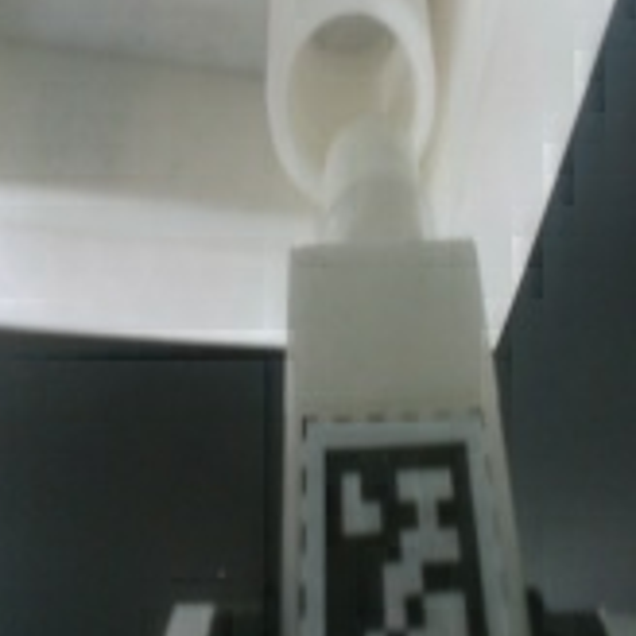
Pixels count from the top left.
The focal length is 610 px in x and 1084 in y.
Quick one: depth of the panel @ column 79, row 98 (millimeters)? 137 mm
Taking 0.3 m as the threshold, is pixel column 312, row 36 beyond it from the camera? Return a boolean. False
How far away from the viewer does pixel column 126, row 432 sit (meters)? 0.23 m
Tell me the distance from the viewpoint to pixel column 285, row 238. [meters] 0.13 m
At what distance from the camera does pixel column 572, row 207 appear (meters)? 0.18 m
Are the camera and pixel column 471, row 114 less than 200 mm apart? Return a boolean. True
